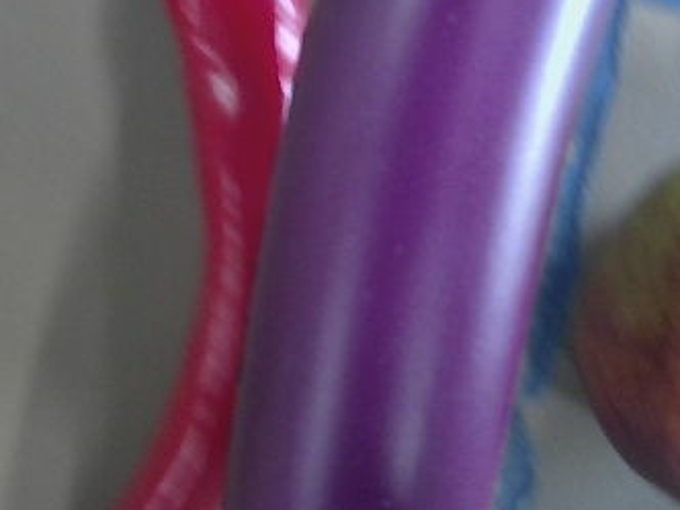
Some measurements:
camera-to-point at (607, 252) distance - 0.21 metres
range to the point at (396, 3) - 0.11 metres
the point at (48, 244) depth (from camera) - 0.22 metres
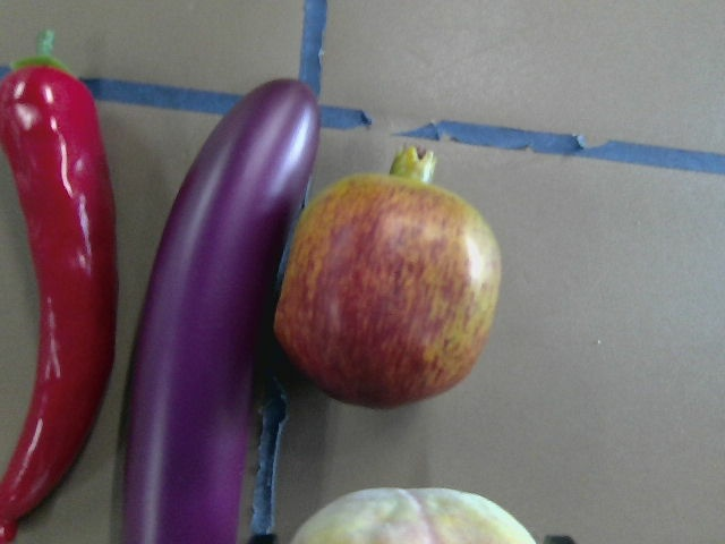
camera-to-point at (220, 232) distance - 0.20 metres
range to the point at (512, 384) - 0.25 metres
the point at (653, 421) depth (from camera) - 0.25 metres
